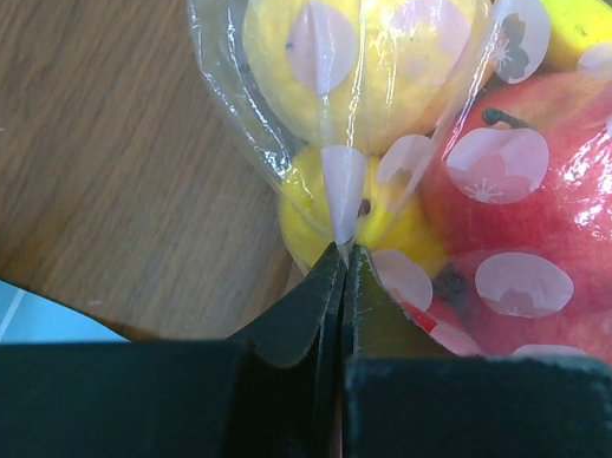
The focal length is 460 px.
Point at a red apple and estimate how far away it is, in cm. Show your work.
Pixel: (560, 175)
Endpoints: (547, 313), (568, 73)
Size in the image = sqrt((568 - 547)^2 + (313 - 73)^2) = 241 px
Physical size: about 7.2 cm
Distance = focal length * physical size / size in the image = 460 * 7.2 / 241 = 13.7 cm
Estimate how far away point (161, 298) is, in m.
0.216
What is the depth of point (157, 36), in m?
0.220
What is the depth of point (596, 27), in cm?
14.3
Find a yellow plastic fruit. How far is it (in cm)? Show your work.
Pixel: (371, 21)
Endpoints: (248, 2), (470, 76)
Size in the image = sqrt((470 - 248)^2 + (76 - 2)^2) = 234 px
Physical size: about 7.4 cm
Distance = focal length * physical size / size in the image = 460 * 7.4 / 234 = 14.5 cm
